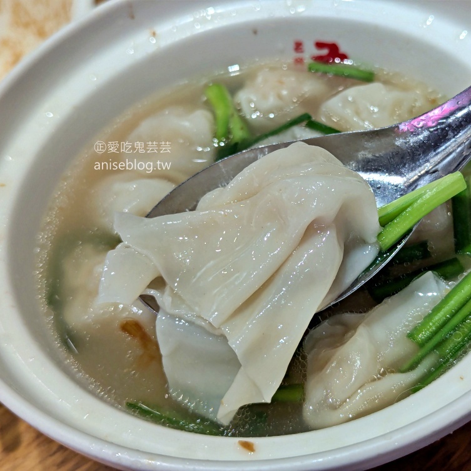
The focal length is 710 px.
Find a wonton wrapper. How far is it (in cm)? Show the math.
Position in the image: (253, 263)
Edges: (157, 335), (365, 182)
Size in pixels = √((365 − 157)² + (335 − 182)²) = 258 px
Actual size ≈ 6.6 cm
Depth = focal length × actual size ÷ size in pixels = 710 × 6.6 ÷ 258 = 18.2 cm
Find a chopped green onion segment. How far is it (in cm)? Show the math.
Position in the image: (174, 420)
Edges: (126, 406), (220, 433)
Size in pixels = √((220 − 126)² + (433 − 406)²) = 98 px
Actual size ≈ 2.6 cm
Depth = focal length × actual size ÷ size in pixels = 710 × 2.6 ÷ 98 = 18.8 cm
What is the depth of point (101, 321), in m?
0.205
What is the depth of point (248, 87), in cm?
25.5
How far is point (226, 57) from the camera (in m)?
0.257
